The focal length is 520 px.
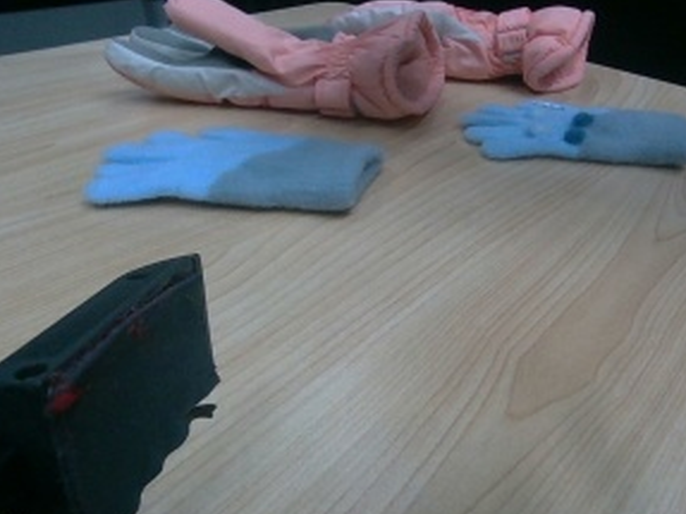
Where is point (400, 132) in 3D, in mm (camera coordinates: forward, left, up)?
(313, -36, 75)

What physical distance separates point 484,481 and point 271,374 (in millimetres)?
72

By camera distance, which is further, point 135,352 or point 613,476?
point 613,476

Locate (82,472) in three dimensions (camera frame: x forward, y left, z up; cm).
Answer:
(6.5, 3.0, -2.5)

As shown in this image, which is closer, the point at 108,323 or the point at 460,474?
the point at 108,323

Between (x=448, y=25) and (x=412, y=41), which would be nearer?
(x=412, y=41)

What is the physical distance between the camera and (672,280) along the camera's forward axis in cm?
19.5

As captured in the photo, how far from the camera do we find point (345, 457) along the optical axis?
0.460 feet

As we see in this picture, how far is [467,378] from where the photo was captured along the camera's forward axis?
0.160m

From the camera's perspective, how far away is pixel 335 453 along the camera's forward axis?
14.2 centimetres

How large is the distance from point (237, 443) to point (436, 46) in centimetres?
27.6

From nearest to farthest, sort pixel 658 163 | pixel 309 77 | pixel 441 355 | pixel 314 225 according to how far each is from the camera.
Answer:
pixel 441 355 < pixel 314 225 < pixel 658 163 < pixel 309 77

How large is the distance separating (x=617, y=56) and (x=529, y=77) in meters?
0.186

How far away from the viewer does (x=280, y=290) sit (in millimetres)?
198

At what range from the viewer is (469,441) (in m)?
0.142

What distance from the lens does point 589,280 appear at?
0.197 meters

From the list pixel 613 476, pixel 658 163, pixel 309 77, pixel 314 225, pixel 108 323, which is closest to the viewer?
pixel 108 323

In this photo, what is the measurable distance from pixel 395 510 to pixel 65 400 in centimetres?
9.2

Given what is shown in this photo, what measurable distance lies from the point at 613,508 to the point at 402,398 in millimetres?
63

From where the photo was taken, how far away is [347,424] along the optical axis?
149mm

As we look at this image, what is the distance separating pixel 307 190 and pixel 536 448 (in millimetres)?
147

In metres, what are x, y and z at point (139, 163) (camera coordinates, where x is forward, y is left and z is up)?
(0.271, 0.100, 0.046)

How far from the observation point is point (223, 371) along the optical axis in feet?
0.548
